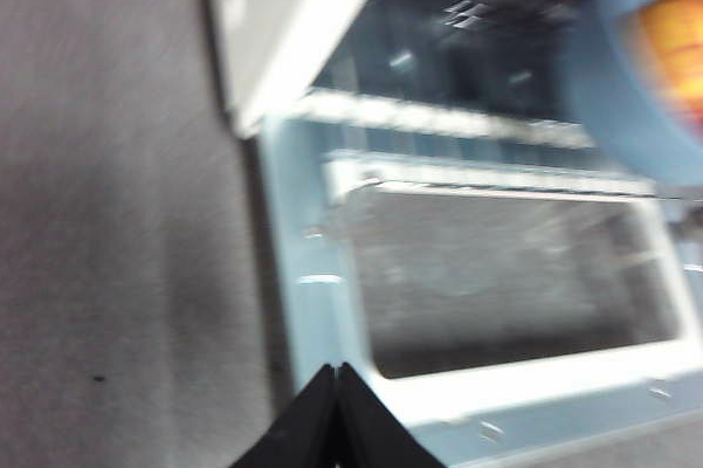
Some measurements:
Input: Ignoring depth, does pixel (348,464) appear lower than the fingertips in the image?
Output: Yes.
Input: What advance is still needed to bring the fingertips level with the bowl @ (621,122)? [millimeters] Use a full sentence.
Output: The gripper's remaining advance to be level with the bowl @ (621,122) is 174 millimeters.
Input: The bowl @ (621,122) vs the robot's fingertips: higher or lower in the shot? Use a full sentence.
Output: The bowl @ (621,122) is higher in the shot.
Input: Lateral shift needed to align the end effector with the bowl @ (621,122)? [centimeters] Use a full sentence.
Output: The lateral move that lines the hand up with the bowl @ (621,122) is 14.4 centimeters to the right.
